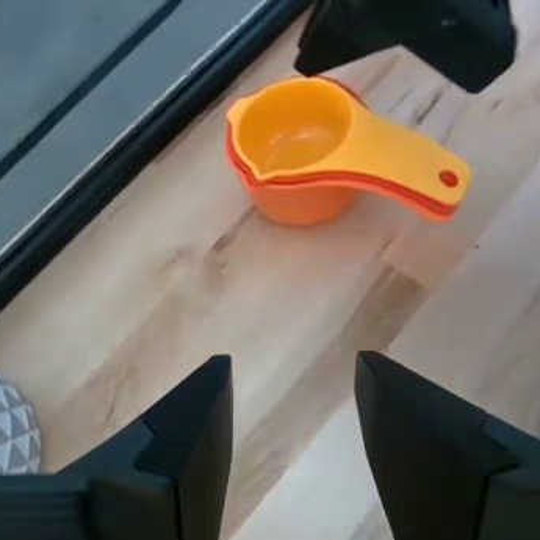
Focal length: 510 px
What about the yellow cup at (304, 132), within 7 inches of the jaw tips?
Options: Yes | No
No
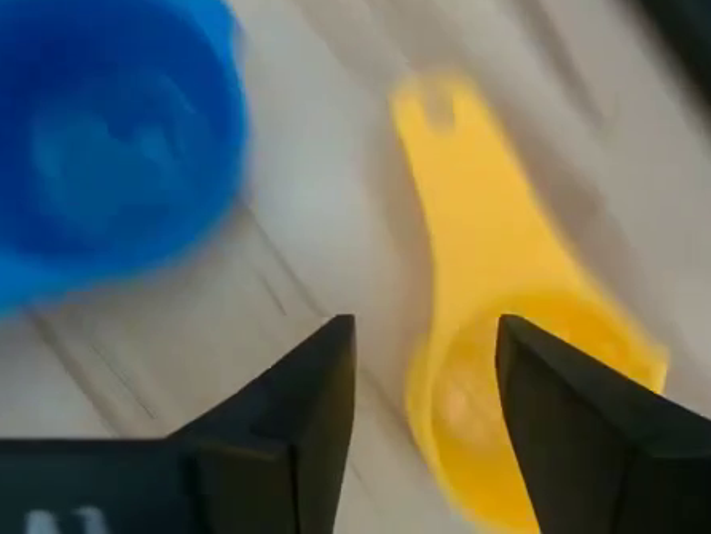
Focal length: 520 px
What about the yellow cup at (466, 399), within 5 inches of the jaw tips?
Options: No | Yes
Yes
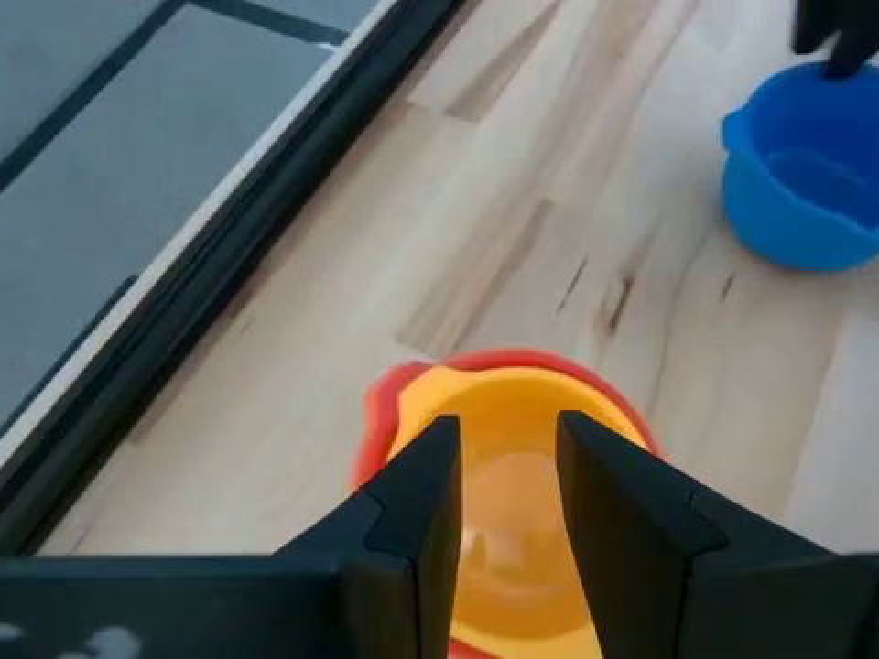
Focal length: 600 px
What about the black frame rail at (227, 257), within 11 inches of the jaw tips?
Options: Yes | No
Yes
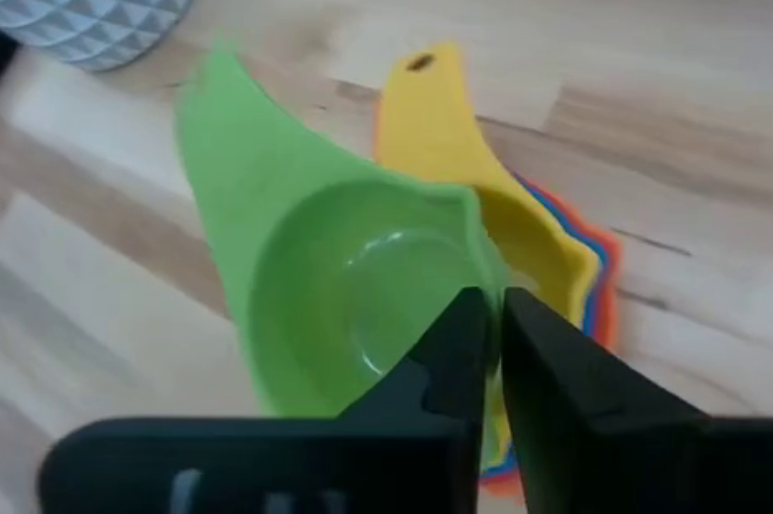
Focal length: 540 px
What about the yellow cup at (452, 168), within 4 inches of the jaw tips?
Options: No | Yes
Yes
